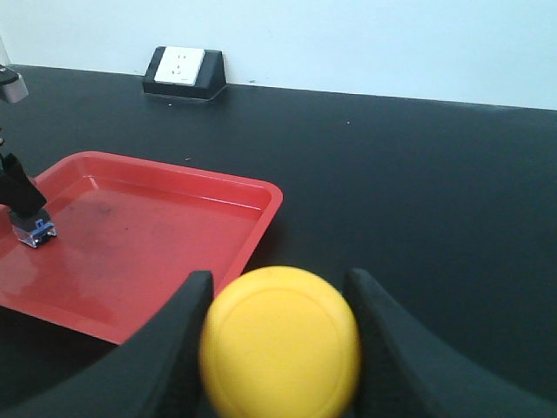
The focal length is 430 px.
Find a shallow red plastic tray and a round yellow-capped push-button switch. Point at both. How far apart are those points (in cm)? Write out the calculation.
Shallow red plastic tray: at (140, 222), depth ≈ 54.3 cm
Round yellow-capped push-button switch: at (279, 356), depth ≈ 8.5 cm
Difference across the image ≈ 17.3 cm
Depth difference = 54.3 − 8.5 = 45.8 cm
Total distance = √(difference across the image² + depth difference²) = √(17.3² + 45.8²) = 49.0 cm
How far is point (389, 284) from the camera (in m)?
0.452
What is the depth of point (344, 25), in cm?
78.8
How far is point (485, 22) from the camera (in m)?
0.722
